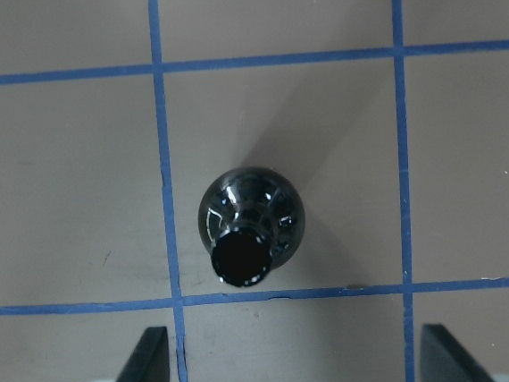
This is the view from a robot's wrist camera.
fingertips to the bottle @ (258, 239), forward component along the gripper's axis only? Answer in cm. That'd be 2.7 cm.
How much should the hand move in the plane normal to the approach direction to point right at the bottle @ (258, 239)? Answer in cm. The gripper should go 1.3 cm to the left and 3.1 cm up.
